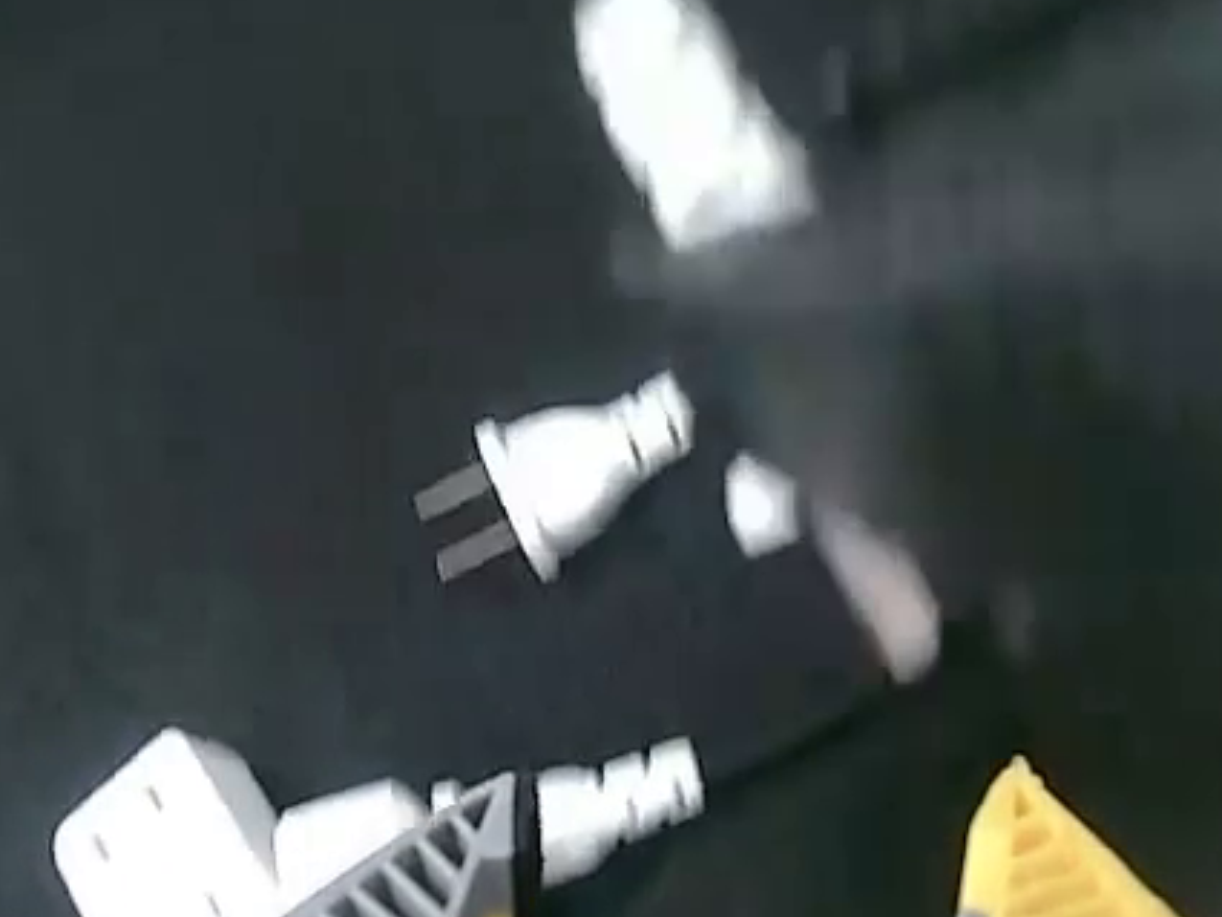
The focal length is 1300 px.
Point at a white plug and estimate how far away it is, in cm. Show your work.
Pixel: (559, 469)
Edge pixels: (439, 574), (647, 380)
Apparent span = √((647 - 439)² + (574 - 380)²) = 284 px
Real span ≈ 5.1 cm
Distance from the camera = focal length · real span / apparent span = 1300 · 5.1 / 284 = 23.3 cm
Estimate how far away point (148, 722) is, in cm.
24.7
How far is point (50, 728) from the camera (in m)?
0.26
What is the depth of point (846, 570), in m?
0.21
